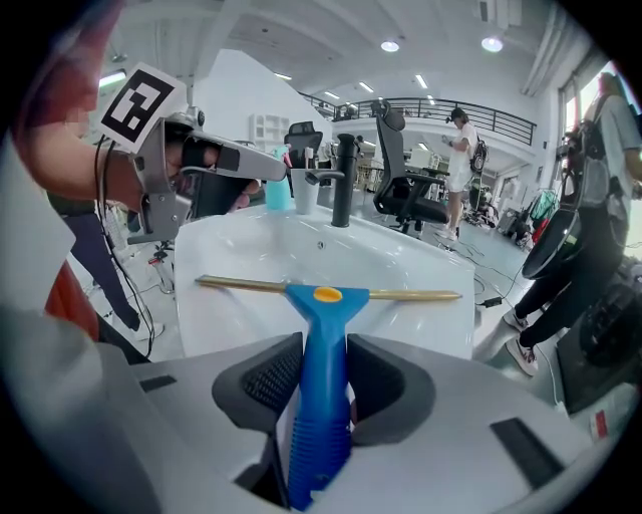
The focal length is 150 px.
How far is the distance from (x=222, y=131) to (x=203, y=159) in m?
4.284

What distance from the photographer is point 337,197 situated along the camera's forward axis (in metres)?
0.339

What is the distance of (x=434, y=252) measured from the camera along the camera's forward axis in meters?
0.270

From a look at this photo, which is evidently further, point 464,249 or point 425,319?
point 464,249

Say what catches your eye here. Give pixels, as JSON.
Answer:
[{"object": "squeegee", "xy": [324, 300]}]

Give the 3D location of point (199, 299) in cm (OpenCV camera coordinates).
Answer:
(-17.6, 5.9, 17.7)

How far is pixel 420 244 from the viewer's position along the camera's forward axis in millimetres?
292

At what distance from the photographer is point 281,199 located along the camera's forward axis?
47.7 cm

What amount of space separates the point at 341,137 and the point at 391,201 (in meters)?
0.955

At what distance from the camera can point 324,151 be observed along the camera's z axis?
421.9cm

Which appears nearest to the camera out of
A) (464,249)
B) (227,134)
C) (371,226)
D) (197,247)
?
(197,247)

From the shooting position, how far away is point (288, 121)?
3.374 metres

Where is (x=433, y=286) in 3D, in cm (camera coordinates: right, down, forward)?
(16.9, 4.3, 20.1)

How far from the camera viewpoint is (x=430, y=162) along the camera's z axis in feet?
4.908

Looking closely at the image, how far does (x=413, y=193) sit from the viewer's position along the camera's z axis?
2.765 feet

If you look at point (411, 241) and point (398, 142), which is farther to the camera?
point (398, 142)

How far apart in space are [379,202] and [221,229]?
116.6 centimetres

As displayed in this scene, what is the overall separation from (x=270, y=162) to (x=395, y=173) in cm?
118.5
